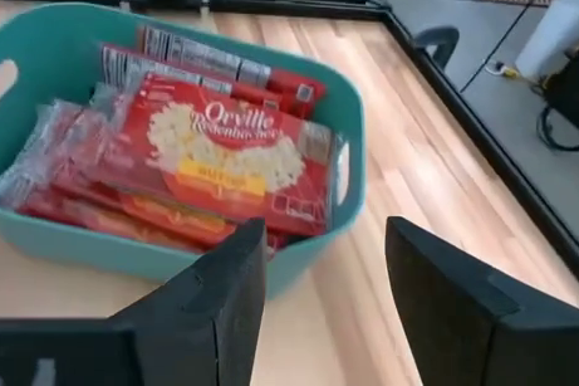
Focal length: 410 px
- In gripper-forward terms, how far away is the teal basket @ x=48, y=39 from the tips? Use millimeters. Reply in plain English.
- For the fingertips to be even with the teal basket @ x=48, y=39, the arm must advance 245 millimeters.
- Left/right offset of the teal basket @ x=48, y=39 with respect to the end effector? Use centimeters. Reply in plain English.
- The lateral move that lines the hand up with the teal basket @ x=48, y=39 is 20.9 centimeters to the left.
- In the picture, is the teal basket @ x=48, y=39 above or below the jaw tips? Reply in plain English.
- The teal basket @ x=48, y=39 appears above the jaw tips in the picture.
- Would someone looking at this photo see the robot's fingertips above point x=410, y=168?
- No.
